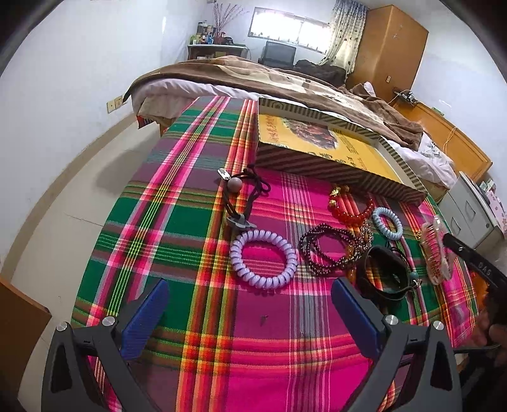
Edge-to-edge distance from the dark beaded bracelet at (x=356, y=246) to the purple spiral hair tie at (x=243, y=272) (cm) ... 1.1 centimeters
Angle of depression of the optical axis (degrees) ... 45 degrees
